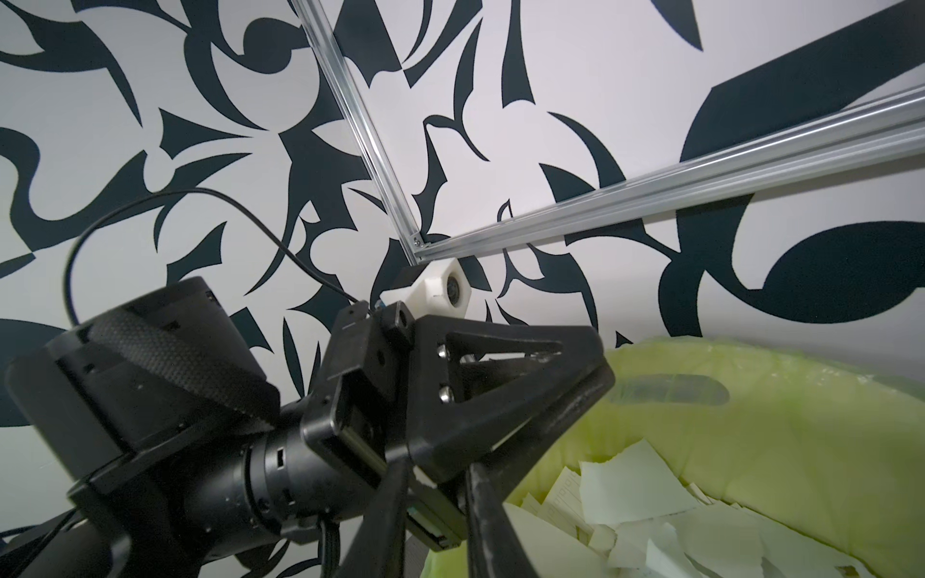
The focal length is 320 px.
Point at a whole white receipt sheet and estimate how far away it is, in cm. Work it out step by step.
Position in the image: (631, 488)
Opposite edges: (580, 492), (673, 474)
Size in the image = √((673 - 580)² + (492 - 474)²) = 95 px
Actual size ≈ 7.9 cm
Distance = focal length × actual size / size in the image = 320 × 7.9 / 95 = 26.6 cm
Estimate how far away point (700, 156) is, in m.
0.28
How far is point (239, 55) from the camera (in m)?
0.49
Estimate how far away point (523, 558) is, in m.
0.06
